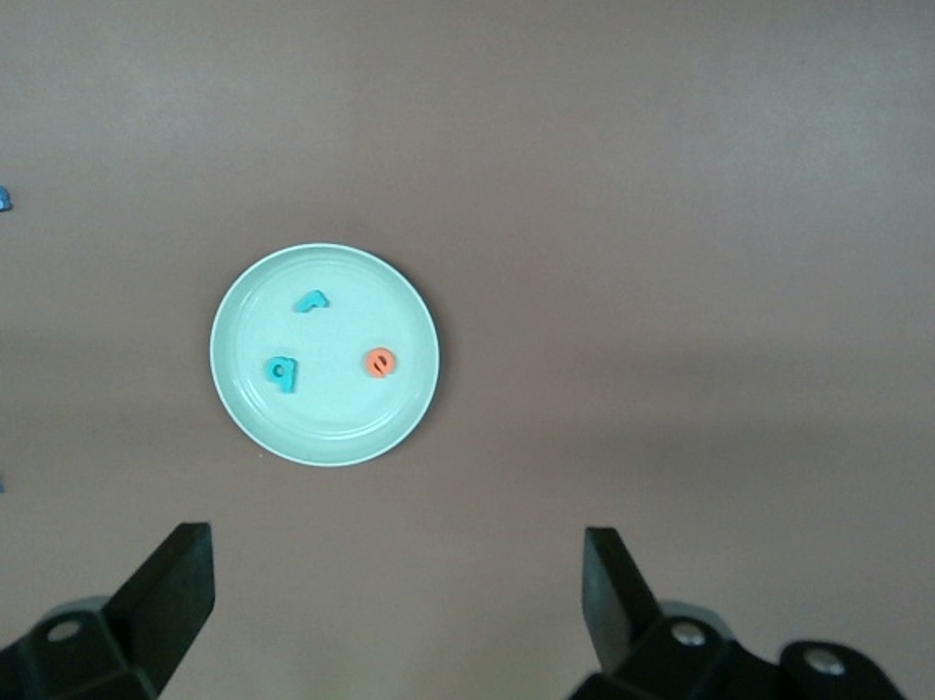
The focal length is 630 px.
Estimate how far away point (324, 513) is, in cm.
60.1
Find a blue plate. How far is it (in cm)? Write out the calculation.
Position in the image: (298, 324)
Edge pixels: (210, 354), (438, 354)
Apparent size = 438 - 210 = 228 px
True size: about 19.8 cm
Distance from the camera = focal length * true size / apparent size = 630 * 19.8 / 228 = 54.7 cm
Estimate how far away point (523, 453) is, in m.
0.588
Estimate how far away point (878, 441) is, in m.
0.583
